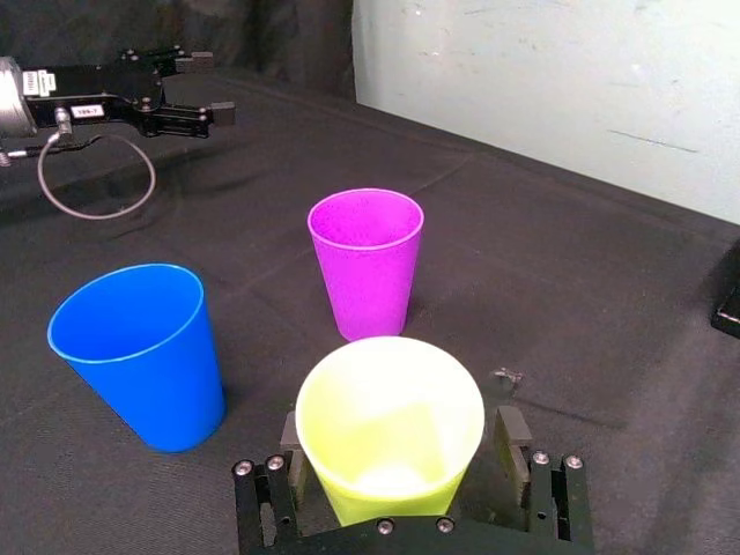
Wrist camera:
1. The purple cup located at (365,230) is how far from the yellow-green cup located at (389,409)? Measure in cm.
13.2 cm
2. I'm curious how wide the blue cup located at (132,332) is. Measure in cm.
5.8 cm
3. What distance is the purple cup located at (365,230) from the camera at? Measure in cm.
29.0 cm
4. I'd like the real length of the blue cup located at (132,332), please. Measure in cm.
9.0 cm
